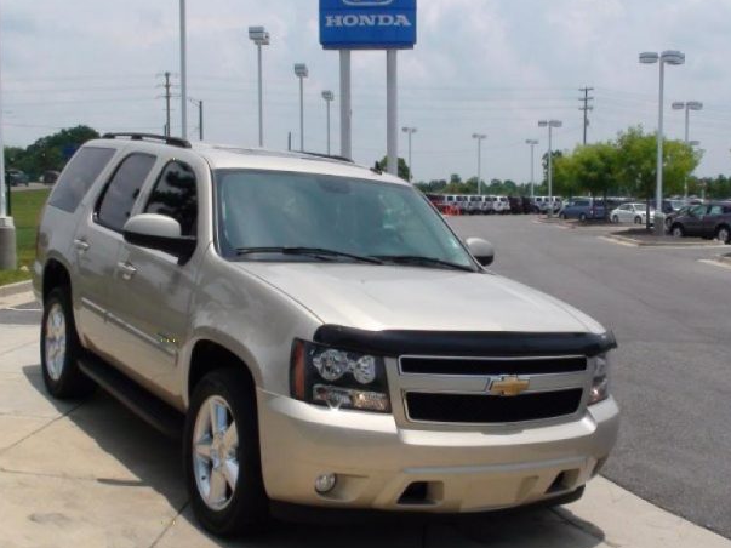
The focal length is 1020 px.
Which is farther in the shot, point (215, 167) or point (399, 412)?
point (215, 167)

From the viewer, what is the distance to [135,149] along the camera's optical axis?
7081 millimetres

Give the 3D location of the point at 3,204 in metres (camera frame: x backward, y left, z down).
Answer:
(-18.04, 6.33, -1.22)

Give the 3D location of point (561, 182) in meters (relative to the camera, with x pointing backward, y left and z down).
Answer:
(-74.60, -14.49, -6.75)

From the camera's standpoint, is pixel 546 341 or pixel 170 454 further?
pixel 170 454

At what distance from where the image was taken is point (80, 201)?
24.7 ft

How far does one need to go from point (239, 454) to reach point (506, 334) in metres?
1.33

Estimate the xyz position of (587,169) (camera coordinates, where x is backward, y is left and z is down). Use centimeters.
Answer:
(-6123, -1344, -636)

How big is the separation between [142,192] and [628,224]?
183 ft

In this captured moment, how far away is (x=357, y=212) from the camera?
6.05 meters

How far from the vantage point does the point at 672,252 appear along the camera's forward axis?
3176cm

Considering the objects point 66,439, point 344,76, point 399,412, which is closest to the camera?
point 399,412

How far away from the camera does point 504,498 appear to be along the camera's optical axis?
4596 millimetres

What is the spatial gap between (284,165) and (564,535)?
8.84 feet

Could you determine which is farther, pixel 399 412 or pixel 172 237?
pixel 172 237

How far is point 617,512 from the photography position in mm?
5752

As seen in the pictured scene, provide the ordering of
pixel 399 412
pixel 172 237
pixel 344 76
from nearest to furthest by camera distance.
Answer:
pixel 399 412, pixel 172 237, pixel 344 76

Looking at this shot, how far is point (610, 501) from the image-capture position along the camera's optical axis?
595 centimetres

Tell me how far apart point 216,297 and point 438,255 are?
154 centimetres

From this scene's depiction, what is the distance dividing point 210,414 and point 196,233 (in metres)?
1.09

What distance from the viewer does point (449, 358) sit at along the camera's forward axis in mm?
4437

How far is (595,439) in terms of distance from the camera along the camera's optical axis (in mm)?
4853

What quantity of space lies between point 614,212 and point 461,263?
5700 centimetres
